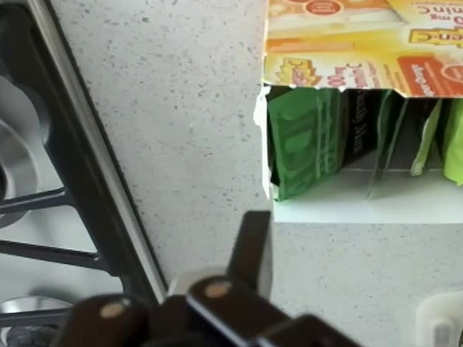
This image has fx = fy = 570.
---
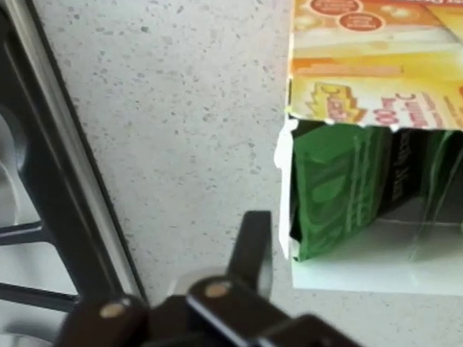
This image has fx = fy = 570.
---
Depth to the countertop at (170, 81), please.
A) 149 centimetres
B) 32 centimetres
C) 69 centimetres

B

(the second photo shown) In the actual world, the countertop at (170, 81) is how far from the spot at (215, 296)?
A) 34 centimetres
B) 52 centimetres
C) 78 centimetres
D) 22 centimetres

D

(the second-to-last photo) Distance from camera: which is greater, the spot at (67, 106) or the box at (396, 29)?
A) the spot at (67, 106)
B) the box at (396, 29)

A

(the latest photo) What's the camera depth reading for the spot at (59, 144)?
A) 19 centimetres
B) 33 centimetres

B

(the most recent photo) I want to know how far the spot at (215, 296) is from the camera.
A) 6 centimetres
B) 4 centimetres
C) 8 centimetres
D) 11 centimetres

D

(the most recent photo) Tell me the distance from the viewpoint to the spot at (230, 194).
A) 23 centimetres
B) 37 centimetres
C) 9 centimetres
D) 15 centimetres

B

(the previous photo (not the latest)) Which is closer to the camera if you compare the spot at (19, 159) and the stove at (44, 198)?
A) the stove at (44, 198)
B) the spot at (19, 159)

A

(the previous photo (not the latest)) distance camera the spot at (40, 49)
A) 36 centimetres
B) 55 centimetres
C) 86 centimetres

A

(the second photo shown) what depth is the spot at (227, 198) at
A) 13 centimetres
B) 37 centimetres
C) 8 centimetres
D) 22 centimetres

B

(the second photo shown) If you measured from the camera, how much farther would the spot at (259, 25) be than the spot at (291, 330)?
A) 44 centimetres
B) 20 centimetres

B

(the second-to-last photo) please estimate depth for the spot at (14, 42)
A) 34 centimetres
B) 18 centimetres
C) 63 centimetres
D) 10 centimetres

A

